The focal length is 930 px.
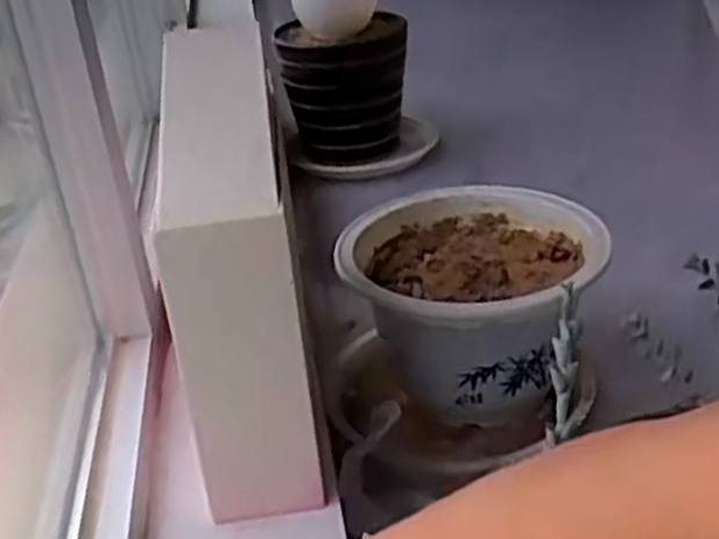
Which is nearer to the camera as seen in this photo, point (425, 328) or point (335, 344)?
point (425, 328)

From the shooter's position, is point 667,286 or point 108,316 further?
point 667,286

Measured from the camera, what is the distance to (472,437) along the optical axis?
89.7cm

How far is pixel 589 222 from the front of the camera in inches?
36.56

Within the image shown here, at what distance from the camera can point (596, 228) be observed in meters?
0.925

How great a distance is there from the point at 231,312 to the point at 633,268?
0.985 m

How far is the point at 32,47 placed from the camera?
0.701 metres

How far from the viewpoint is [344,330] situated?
1099 millimetres

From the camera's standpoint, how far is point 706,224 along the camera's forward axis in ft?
4.403

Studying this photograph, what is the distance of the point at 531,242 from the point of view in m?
0.973

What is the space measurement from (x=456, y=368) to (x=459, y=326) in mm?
56

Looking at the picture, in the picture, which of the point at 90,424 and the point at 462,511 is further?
the point at 90,424

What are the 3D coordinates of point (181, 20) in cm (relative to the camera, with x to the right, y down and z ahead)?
(-39.9, -55.8, 208.1)

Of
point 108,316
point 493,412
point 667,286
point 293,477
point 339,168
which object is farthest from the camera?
point 339,168

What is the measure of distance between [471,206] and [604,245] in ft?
0.559

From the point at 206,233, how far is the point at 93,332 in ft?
0.992

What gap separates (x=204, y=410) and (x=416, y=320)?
27.3 centimetres

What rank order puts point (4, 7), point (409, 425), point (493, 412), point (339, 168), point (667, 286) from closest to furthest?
point (4, 7)
point (493, 412)
point (409, 425)
point (667, 286)
point (339, 168)

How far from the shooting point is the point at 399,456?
82.6 centimetres

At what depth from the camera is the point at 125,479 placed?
2.105 feet

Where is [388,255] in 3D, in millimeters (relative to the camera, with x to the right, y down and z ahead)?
(31, -15, 984)

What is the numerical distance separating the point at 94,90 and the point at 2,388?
0.275 m

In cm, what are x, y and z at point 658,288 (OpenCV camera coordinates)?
(46.7, 2.9, 143.7)
